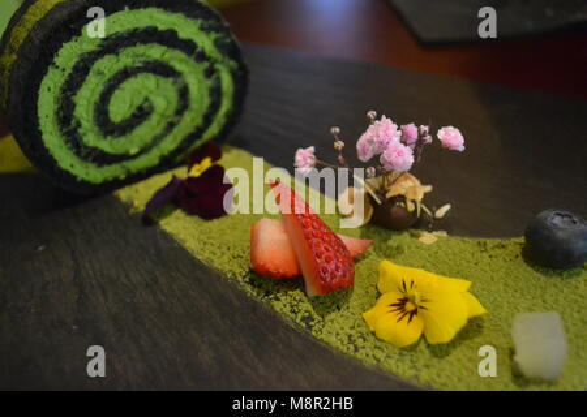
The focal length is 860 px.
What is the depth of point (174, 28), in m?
0.257
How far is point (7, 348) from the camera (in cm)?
21.5
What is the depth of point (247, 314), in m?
0.218
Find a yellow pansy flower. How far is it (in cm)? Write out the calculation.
Pixel: (420, 305)
Opposite edges: (363, 313), (485, 310)
Span in the image = √((485 - 363)² + (313 - 310)²) = 122 px
Physical span ≈ 2.9 cm
Distance from the camera = focal length × physical span / span in the image = 860 × 2.9 / 122 = 20.4 cm
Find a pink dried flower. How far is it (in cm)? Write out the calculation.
Pixel: (377, 138)
Opposite edges: (358, 155), (395, 124)
Span in the image = √((395 - 358)² + (155 - 124)²) = 48 px
Physical span ≈ 1.2 cm
Distance from the camera = focal length × physical span / span in the image = 860 × 1.2 / 48 = 21.5 cm
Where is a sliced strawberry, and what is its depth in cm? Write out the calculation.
Pixel: (279, 241)
Opposite edges: (251, 249), (368, 248)
Span in the image = √((368 - 251)² + (249 - 248)²) = 117 px
Physical span ≈ 3.0 cm
Distance from the camera = focal length × physical span / span in the image = 860 × 3.0 / 117 = 22.1 cm
